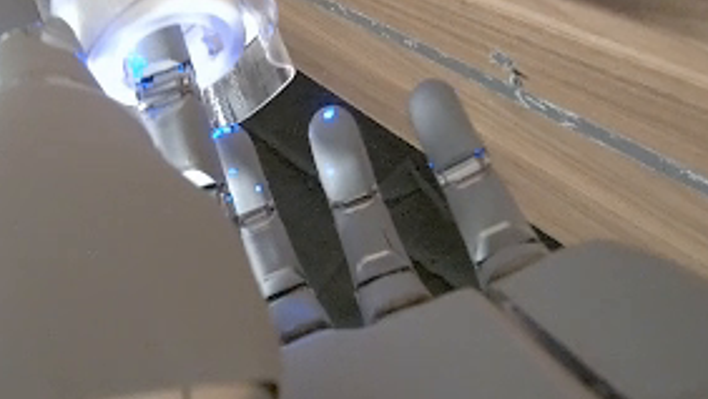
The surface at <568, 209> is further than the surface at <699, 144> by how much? The additional distance from the camera to the surface at <568, 209>, beyond the surface at <699, 144>, is 7.7 inches.
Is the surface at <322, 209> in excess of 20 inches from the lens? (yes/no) Yes
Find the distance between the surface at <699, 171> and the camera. The distance from the camera to the surface at <699, 171> is 10.5 inches.
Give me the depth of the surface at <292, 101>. The distance from the camera to the surface at <292, 101> comes out to 31.1 inches.
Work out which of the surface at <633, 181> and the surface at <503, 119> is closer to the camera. Measured from the camera, the closer of the surface at <633, 181> and the surface at <503, 119> is the surface at <633, 181>.
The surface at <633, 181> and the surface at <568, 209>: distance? Straight-line distance, the surface at <633, 181> to the surface at <568, 209>: 5.0 inches.
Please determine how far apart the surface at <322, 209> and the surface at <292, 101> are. As the crow flies, the surface at <322, 209> to the surface at <292, 101> is 6.6 inches.
